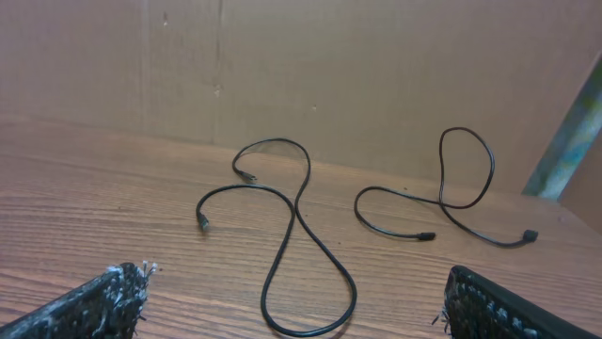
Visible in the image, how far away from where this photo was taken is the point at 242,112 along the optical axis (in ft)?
1.99

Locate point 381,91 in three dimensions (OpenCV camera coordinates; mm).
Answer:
(157, -144, 576)

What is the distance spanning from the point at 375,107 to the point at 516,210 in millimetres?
329

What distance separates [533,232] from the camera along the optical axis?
19.49 inches

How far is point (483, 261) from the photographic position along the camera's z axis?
417 mm

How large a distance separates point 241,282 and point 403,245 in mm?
230

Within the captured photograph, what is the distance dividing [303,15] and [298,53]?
0.06m

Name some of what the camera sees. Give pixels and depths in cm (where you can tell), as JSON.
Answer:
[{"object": "looped cable", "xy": [442, 203]}, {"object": "brown cardboard wall", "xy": [377, 76], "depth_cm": 56.5}, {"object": "S-shaped cable", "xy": [296, 211]}]

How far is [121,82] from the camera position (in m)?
0.59

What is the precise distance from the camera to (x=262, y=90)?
588 millimetres

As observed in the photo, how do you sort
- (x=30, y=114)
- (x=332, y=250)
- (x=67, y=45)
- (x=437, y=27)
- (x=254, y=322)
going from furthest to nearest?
(x=30, y=114)
(x=67, y=45)
(x=437, y=27)
(x=332, y=250)
(x=254, y=322)

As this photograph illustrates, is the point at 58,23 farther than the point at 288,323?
Yes

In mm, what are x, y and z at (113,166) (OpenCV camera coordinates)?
(-304, -3, 498)

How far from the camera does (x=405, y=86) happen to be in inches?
22.43

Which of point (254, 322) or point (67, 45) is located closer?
point (254, 322)

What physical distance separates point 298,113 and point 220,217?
0.905 feet

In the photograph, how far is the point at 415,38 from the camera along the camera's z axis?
53.4 centimetres

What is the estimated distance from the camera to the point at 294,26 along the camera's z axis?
53.9cm
